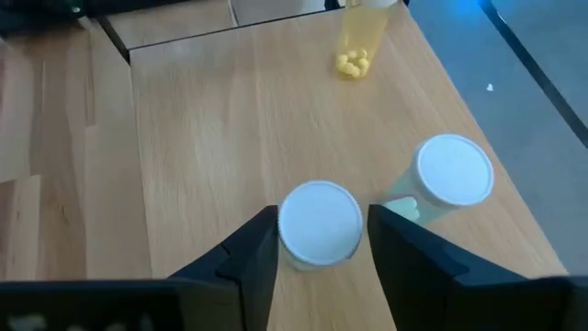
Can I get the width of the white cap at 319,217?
Around 2.6 cm across.
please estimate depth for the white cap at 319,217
9.5 cm from the camera.
